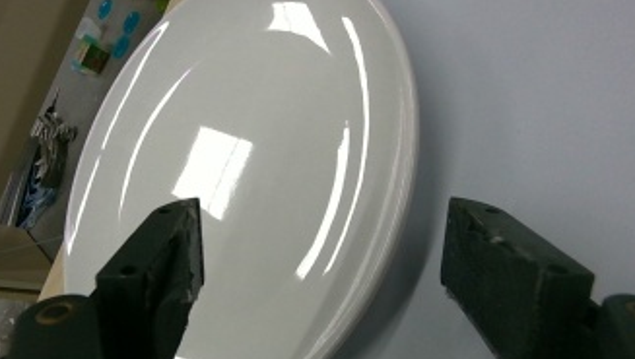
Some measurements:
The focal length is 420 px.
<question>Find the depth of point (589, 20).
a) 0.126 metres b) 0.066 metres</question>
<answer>a</answer>
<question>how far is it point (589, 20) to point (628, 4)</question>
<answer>0.009 metres.</answer>
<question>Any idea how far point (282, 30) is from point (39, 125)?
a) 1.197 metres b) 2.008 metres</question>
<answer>b</answer>
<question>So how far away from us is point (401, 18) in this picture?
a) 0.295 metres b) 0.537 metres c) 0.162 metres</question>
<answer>c</answer>
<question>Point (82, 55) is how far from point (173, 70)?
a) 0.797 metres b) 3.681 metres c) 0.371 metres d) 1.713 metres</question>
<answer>d</answer>
